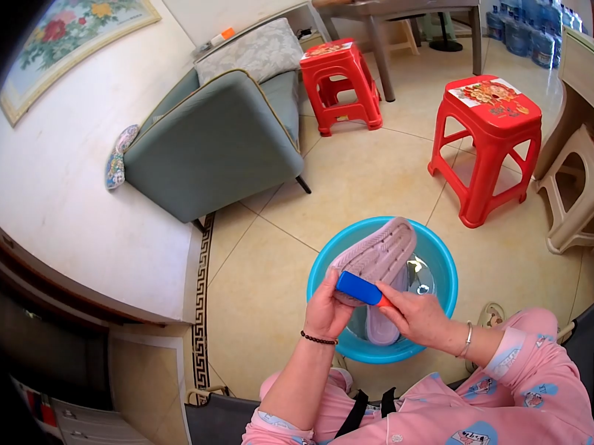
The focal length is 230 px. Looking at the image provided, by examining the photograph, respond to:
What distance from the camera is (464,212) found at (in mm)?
714

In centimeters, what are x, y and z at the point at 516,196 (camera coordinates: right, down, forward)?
(90.5, -11.2, 61.8)

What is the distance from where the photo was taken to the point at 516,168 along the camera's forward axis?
646 mm

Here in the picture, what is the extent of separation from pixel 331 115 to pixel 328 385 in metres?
1.261

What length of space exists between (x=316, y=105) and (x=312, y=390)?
1.292 m

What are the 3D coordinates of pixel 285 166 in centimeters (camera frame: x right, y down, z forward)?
(-5.3, -23.7, 95.2)

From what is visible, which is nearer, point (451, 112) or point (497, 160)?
point (497, 160)

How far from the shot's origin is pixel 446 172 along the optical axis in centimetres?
74.6

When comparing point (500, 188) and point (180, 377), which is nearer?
point (500, 188)

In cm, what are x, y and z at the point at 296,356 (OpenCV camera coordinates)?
(-0.6, 21.0, 31.8)

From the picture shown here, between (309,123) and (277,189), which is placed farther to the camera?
(309,123)

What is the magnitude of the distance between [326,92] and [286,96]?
0.412m

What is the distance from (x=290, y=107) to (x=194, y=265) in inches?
40.80

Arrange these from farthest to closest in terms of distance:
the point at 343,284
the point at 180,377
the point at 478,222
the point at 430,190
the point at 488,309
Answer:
the point at 180,377 → the point at 430,190 → the point at 478,222 → the point at 488,309 → the point at 343,284

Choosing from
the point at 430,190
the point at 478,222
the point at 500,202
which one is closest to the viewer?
the point at 500,202

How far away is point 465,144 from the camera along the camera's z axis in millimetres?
884

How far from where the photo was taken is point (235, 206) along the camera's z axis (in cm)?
139.7

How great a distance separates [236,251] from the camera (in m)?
1.209

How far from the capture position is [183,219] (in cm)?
122.9

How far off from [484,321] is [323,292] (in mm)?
626

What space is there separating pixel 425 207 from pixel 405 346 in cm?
62.5

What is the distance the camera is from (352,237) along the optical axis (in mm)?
568

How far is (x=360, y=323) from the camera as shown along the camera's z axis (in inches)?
22.66
